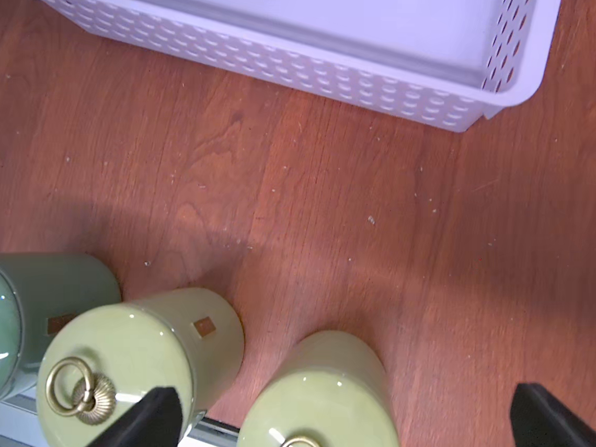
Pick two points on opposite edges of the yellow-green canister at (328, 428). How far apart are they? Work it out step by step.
Actual size ~ 6.9 cm
Opposite edges: (241, 428), (395, 428)
Size in the image = 395 - 241 = 154 px
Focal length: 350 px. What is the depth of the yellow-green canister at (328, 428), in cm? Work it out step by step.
Distance = focal length * actual size / size in the image = 350 * 6.9 / 154 = 15.7 cm
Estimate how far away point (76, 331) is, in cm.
17.2
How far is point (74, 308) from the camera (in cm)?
21.9
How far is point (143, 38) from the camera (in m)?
0.26
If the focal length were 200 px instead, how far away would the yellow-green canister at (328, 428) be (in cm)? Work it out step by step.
Distance = focal length * actual size / size in the image = 200 * 6.9 / 154 = 9.0 cm
